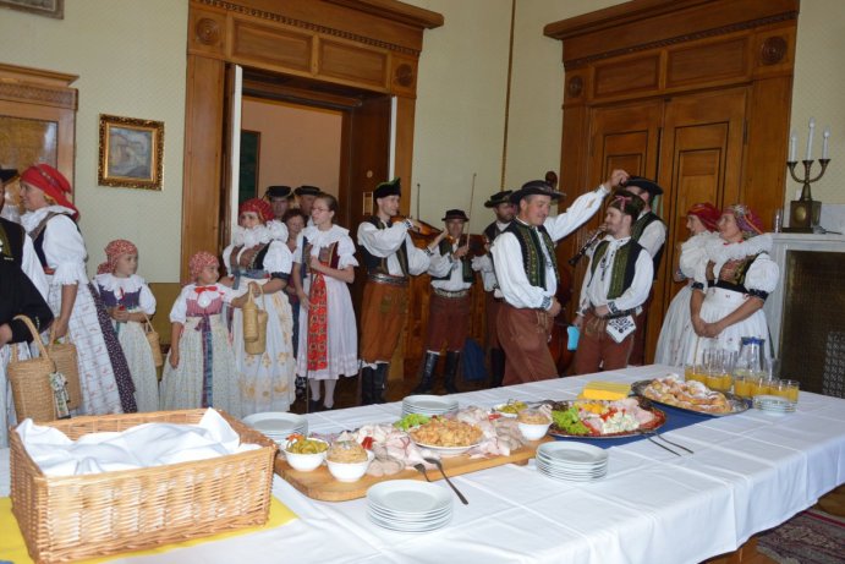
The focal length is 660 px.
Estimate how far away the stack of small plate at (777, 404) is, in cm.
245.9
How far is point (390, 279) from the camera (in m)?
5.176
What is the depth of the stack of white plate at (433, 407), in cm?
215.8
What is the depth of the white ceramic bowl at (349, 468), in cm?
149.6
